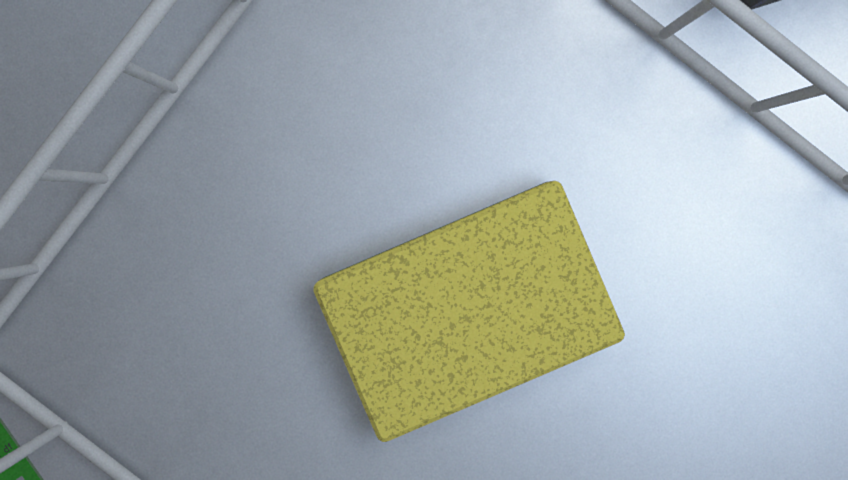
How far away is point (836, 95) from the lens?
1.228 feet

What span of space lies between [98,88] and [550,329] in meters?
0.20

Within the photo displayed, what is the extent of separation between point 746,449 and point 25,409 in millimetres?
314

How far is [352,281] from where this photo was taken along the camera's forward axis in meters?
0.45

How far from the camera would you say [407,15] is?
0.47 metres

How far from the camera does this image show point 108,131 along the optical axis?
1.538 feet

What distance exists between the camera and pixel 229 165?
0.47 metres

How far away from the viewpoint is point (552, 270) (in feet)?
1.47

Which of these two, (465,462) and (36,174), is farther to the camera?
(465,462)

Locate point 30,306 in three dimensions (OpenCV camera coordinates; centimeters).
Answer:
(-17.2, 2.9, 47.1)

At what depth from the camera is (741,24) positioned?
374mm

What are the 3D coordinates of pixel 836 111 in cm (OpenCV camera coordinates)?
(17.9, -5.6, 46.9)

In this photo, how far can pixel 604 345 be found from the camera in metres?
0.45

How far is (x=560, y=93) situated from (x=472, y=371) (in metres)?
0.13

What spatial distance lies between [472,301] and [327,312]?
6.0 centimetres

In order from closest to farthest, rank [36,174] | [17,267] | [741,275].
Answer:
[36,174]
[17,267]
[741,275]

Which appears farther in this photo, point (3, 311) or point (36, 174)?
point (3, 311)
